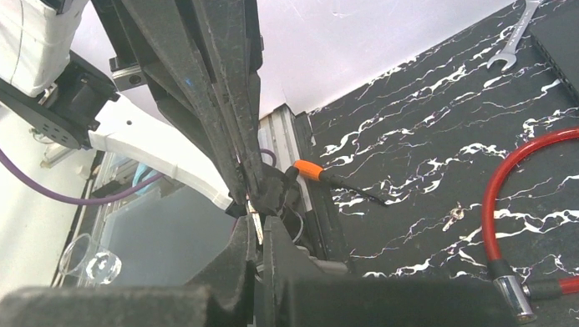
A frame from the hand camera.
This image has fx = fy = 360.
- Guess how far the point at 573,45 is from the lens. In inches, please.
= 19.5
- Is the point at 340,57 nearer the camera than the point at 190,36 is? Write 1 for yes and 0 for no.
= 0
- Tell me the distance from the viewpoint to the point at 369,209. In inches, please.
= 20.7
- Checking: how far is the point at 525,96 from my camera right now? In inches, please.
= 20.2
